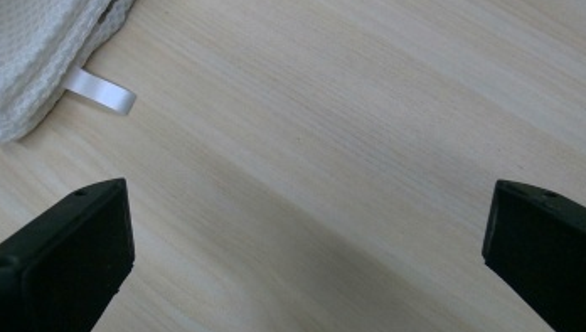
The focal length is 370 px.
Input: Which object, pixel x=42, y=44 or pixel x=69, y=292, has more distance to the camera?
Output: pixel x=42, y=44
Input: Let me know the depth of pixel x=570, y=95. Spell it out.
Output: six inches
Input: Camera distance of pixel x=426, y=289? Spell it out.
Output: six inches
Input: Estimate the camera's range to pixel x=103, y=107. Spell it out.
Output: six inches
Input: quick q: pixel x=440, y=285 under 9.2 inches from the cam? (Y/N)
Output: Y
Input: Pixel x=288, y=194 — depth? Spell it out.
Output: six inches
